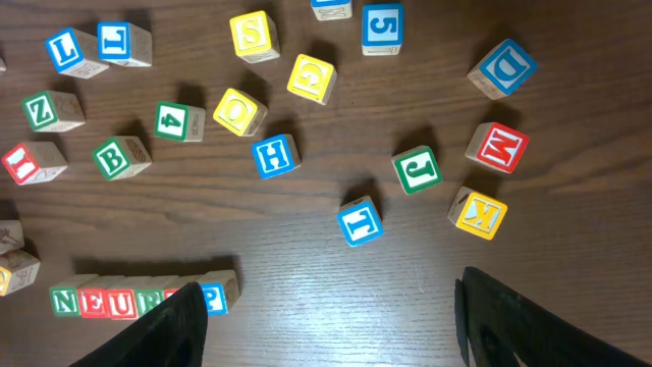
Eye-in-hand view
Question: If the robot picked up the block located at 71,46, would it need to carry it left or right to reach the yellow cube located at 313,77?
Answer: right

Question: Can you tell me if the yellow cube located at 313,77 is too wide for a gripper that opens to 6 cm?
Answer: no

